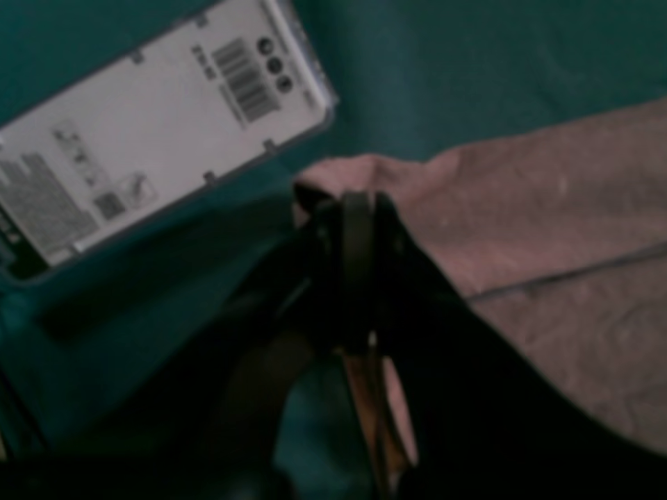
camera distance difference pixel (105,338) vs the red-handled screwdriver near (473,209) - Not in frame.
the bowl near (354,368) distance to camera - No bowl in this image.
estimated depth of pixel (44,31) - 13 cm.
pixel (176,226) depth value - 14 cm.
pixel (48,19) to the white labelled package near (146,132) straight line - 6 cm.
